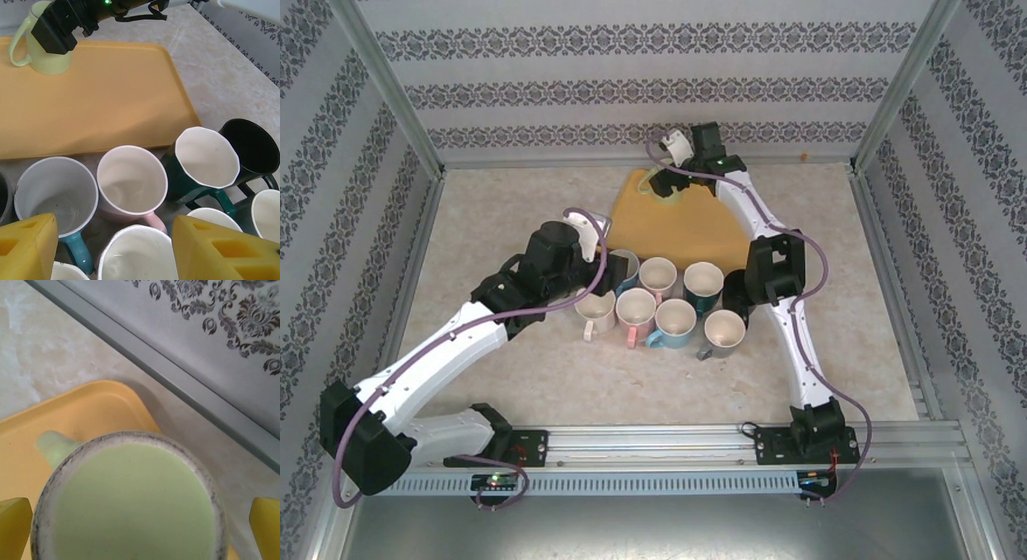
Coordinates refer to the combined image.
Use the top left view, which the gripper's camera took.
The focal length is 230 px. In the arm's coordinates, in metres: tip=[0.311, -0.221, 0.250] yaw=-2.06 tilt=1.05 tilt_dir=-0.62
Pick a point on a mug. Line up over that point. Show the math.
Mug: pixel (49, 61)
Going straight down, the gripper lands at: (78, 261)
Error right in the picture ≈ -0.078 m
Error up in the picture ≈ 0.320 m
Picture right, in the arm's axes = (cos(yaw), sin(yaw)) = (cos(-2.06), sin(-2.06)) = (-0.470, -0.883)
Picture up, in the arm's axes = (-sin(yaw), cos(yaw)) = (0.883, -0.470)
Move = error right × picture right + error up × picture up = -0.078 × (-0.470, -0.883) + 0.320 × (0.883, -0.470) = (0.319, -0.082) m
Target = tip + move = (0.311, -0.221) + (0.319, -0.082) = (0.630, -0.303) m
Distance to move = √(0.319² + (-0.082)²) = 0.329 m
Lined up before the move (within 0.02 m)? 0.329 ≥ 0.02, so no
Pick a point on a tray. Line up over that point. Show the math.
Tray: pixel (105, 99)
Going straight down, the gripper lands at: (78, 261)
Error right in the picture ≈ 0.033 m
Error up in the picture ≈ 0.280 m
Picture right, in the arm's axes = (cos(yaw), sin(yaw)) = (cos(-2.06), sin(-2.06)) = (-0.470, -0.883)
Picture up, in the arm's axes = (-sin(yaw), cos(yaw)) = (0.883, -0.470)
Move = error right × picture right + error up × picture up = 0.033 × (-0.470, -0.883) + 0.280 × (0.883, -0.470) = (0.232, -0.161) m
Target = tip + move = (0.311, -0.221) + (0.232, -0.161) = (0.543, -0.382) m
Distance to move = √(0.232² + (-0.161)²) = 0.282 m
Lined up before the move (within 0.02 m)? 0.282 ≥ 0.02, so no
